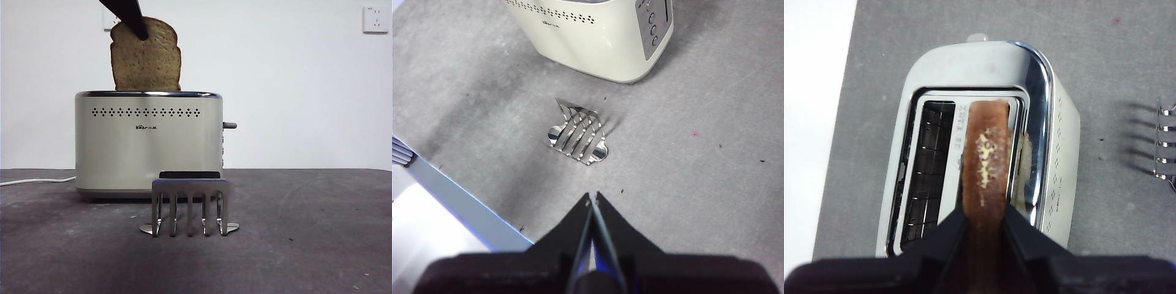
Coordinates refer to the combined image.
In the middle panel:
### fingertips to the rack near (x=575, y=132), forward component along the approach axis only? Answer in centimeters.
33.1 centimeters.

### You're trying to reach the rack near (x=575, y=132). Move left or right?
Left.

